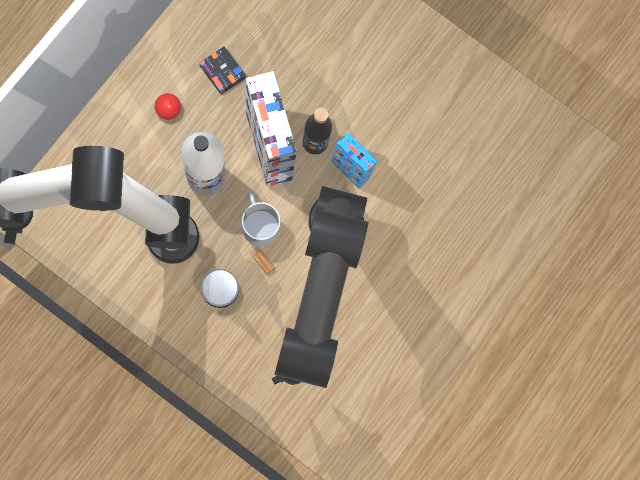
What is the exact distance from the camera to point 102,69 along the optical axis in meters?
2.96

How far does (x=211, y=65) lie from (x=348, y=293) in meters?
0.62

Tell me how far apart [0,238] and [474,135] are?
1.29 metres

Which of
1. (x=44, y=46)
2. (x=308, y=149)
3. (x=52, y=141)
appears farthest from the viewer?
(x=52, y=141)

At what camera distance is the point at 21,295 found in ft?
10.76

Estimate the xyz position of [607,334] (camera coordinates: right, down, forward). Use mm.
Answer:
(820, 269, 3361)

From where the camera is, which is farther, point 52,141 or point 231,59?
point 52,141

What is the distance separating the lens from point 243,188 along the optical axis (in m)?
2.71

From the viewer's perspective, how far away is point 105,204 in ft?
6.86

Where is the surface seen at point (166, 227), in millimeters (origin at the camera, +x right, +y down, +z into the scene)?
(-315, -26, 2418)

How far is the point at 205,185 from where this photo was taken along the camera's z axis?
260.1 centimetres

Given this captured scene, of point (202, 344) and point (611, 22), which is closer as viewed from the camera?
point (202, 344)

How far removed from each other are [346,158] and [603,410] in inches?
48.11

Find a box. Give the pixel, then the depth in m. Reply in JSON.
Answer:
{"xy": [222, 70], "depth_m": 2.733}

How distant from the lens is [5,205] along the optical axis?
2226 mm

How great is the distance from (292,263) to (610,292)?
113.7 centimetres

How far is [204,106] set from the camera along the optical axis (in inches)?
108.01

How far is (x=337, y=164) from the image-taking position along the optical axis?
2.71m
